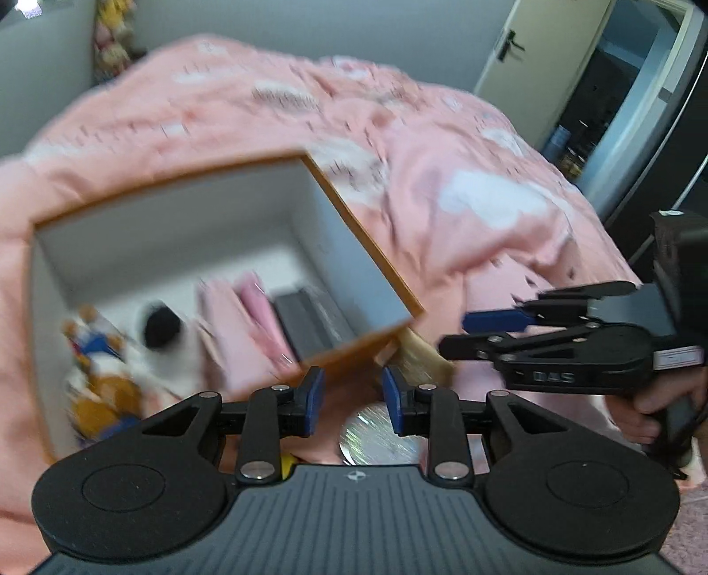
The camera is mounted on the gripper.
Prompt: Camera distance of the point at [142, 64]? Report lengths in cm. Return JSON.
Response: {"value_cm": 63.8}

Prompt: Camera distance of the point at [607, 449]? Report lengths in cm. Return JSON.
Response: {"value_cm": 5.4}

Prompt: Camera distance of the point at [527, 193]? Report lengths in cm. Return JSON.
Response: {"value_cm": 40.0}

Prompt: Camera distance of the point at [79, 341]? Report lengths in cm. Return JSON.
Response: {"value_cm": 20.2}

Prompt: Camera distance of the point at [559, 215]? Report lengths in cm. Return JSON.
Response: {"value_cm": 38.0}

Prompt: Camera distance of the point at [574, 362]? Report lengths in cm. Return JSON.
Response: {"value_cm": 12.5}

